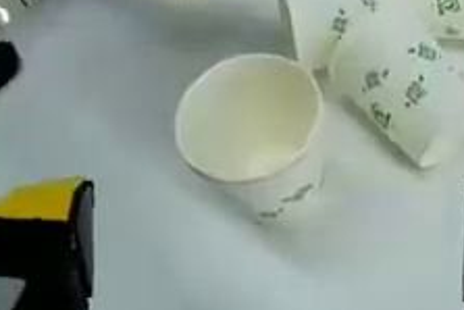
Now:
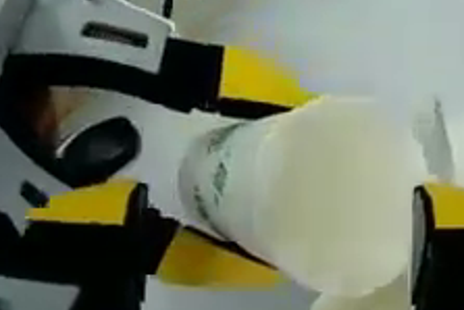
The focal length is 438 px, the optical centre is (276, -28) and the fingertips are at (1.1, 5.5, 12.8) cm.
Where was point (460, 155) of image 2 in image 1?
[297, 14]
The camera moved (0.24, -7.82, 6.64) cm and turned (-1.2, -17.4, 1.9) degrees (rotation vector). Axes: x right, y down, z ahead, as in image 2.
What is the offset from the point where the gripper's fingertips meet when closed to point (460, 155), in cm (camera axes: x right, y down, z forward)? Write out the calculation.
Match in image 1: (297, 14)
Lens distortion: too large to triangulate
Estimated depth ≈ 20.3 cm
Right of the camera ≈ 9.8 cm
Down from the camera ≈ 9.6 cm
From the fingertips = (right, down, depth) - fingertips = (9.8, 9.6, 20.3) - (1.1, 5.5, 12.8) = (8.7, 4.1, 7.5) cm
Is that point where the fingertips would close? no
